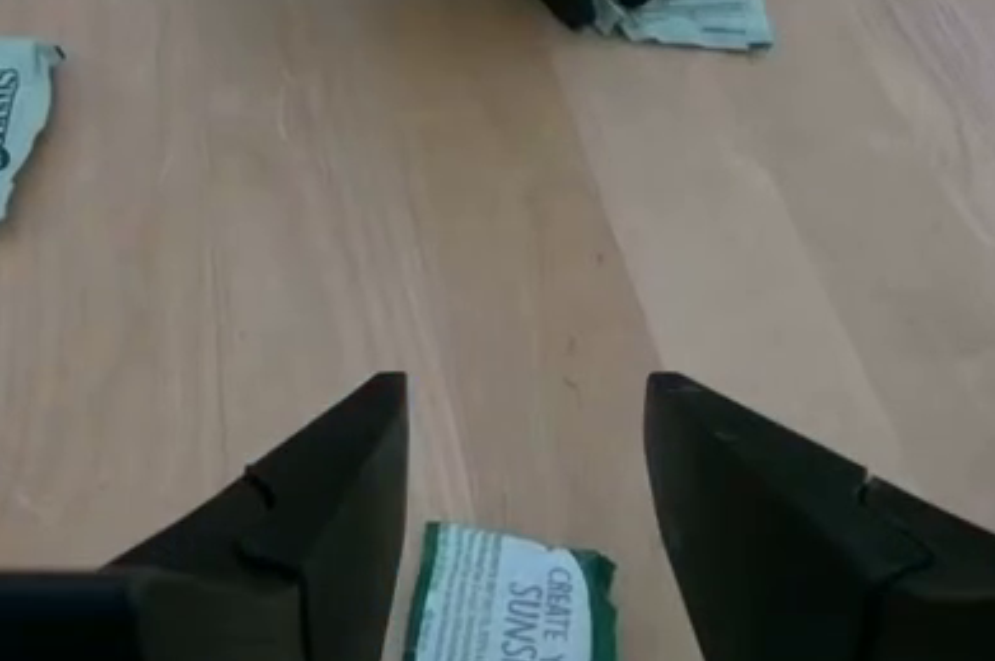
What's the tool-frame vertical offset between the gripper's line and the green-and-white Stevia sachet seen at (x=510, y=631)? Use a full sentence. In the gripper's frame, the green-and-white Stevia sachet seen at (x=510, y=631) sits relative to its pointing line, up or down, at 0.055 meters down.
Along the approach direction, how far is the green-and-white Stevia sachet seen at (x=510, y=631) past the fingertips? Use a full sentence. The forward distance from the fingertips along the gripper's pointing direction to the green-and-white Stevia sachet seen at (x=510, y=631) is 0.018 meters.
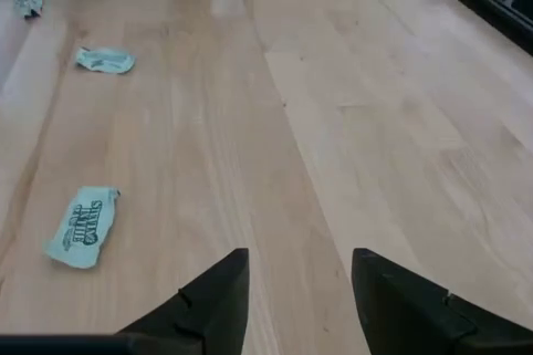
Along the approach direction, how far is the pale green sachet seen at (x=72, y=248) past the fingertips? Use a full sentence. The forward distance from the fingertips along the gripper's pointing direction to the pale green sachet seen at (x=72, y=248) is 0.085 meters.
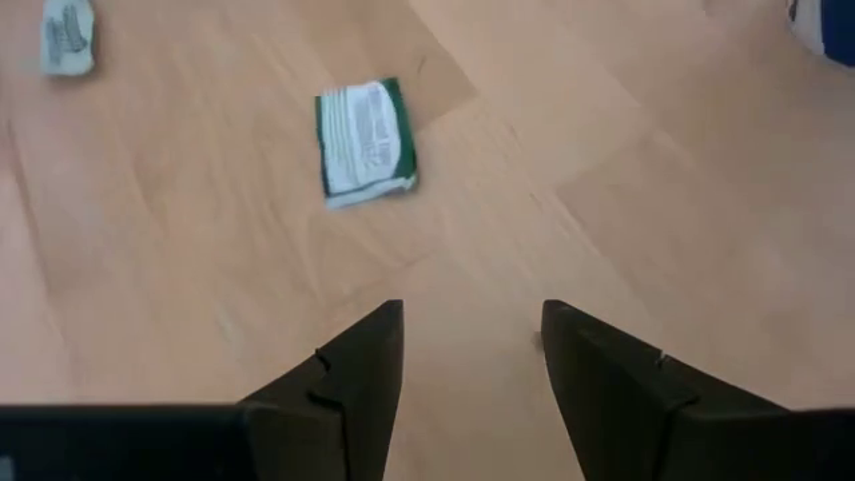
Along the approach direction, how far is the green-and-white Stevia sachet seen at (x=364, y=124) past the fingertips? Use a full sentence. The forward distance from the fingertips along the gripper's pointing direction to the green-and-white Stevia sachet seen at (x=364, y=124) is 0.079 meters.
